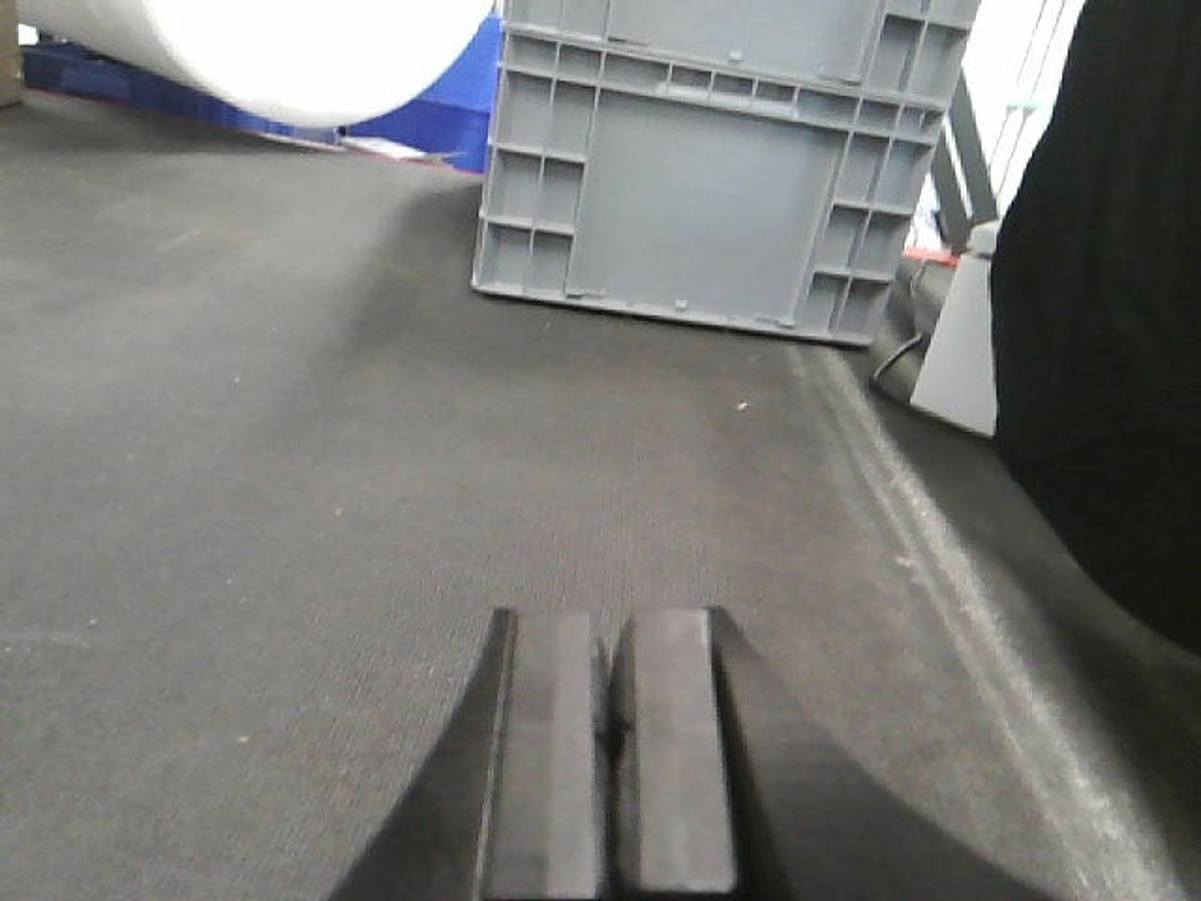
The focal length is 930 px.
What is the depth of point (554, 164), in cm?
85.7
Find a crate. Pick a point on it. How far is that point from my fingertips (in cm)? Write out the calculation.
Where the fingertips would meet: pixel (599, 650), depth ~ 12.0 cm
Crate: pixel (723, 158), depth ~ 86.7 cm
Ahead = object depth - fingertip depth = 86.7 - 12.0 = 74.7 cm
Right of the fingertips ~ 11.6 cm
Down from the fingertips ~ -27.1 cm
Total distance = sqrt(ahead**2 + right**2 + down**2) = sqrt(74.7**2 + 11.6**2 + (-27.1)**2) = 80.3 cm
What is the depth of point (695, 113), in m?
0.851
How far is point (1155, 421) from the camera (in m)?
0.424
